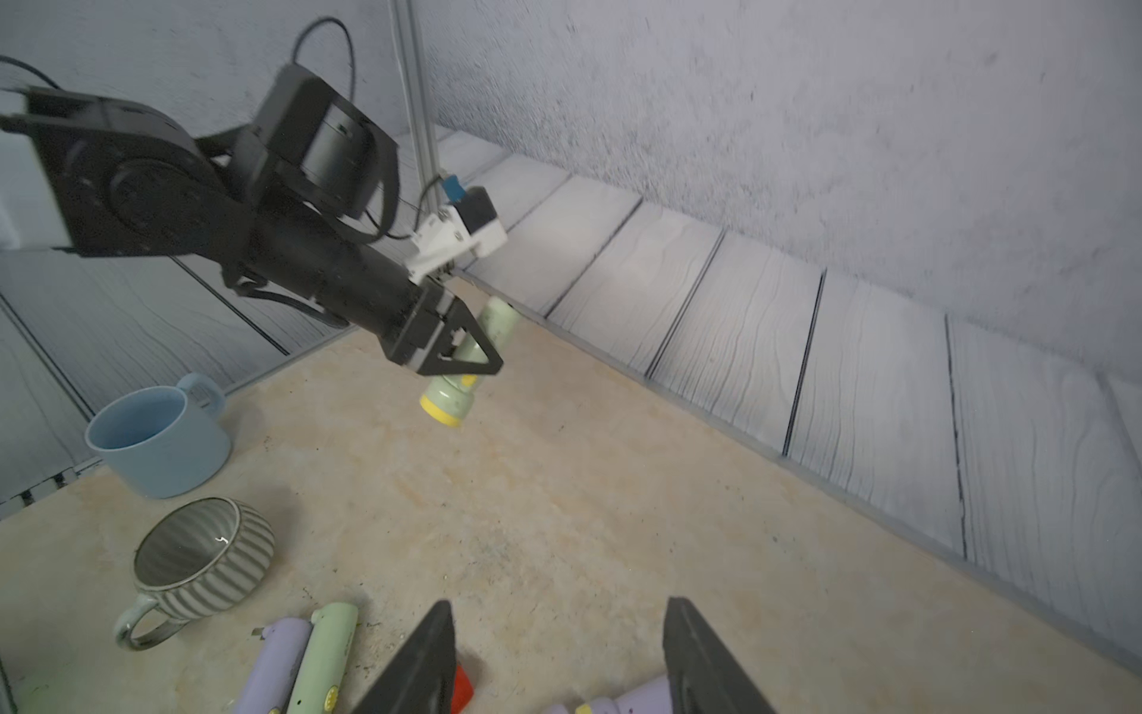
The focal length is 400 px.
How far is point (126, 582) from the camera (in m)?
0.41
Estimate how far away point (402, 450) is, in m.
0.54
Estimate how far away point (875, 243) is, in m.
0.43
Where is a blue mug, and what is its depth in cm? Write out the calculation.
Location: (184, 452)
Edges: (145, 388), (179, 493)
Size in pixels = sqrt((179 - 145)^2 + (493 - 388)^2) = 110 px
Real size: about 12.3 cm
Depth = focal length * real size / size in pixels = 400 * 12.3 / 110 = 44.7 cm
